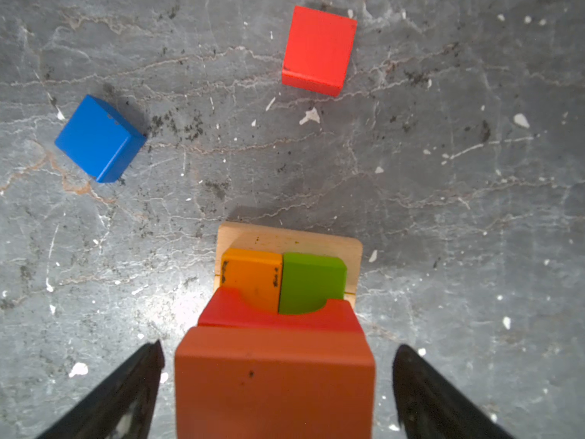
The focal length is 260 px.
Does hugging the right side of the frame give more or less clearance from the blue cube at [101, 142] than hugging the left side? more
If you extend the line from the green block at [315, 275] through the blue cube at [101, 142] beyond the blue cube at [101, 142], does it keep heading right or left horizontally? left
